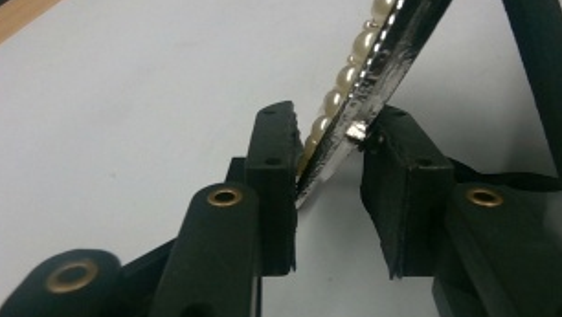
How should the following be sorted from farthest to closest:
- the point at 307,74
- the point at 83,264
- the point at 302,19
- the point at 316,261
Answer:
the point at 302,19
the point at 307,74
the point at 316,261
the point at 83,264

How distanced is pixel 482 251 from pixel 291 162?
0.040 metres

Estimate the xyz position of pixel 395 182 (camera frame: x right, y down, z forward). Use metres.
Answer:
(0.024, 0.005, 0.083)

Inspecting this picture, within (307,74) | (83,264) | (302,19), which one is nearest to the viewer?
(83,264)

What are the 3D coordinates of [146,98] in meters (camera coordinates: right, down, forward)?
(-0.078, -0.035, 0.235)

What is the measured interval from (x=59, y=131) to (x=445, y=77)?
8.41 inches

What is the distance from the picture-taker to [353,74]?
84mm

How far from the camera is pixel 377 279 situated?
0.486 feet

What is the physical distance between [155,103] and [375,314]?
0.164 meters

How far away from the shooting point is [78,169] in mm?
210

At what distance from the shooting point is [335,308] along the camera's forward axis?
145 mm

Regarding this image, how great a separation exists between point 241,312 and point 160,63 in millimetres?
228

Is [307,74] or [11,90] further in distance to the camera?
[11,90]

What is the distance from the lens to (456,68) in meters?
0.207

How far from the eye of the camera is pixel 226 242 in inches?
2.55

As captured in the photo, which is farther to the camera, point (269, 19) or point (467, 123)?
point (269, 19)

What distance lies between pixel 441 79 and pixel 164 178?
15.0 centimetres

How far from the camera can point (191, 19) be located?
28.0 centimetres

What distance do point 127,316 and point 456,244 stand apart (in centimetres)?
5.5

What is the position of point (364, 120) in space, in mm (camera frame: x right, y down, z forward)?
(19, -9, 90)

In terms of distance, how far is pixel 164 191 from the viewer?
19.1cm

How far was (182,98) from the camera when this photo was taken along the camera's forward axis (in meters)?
0.230

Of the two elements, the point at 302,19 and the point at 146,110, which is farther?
the point at 302,19
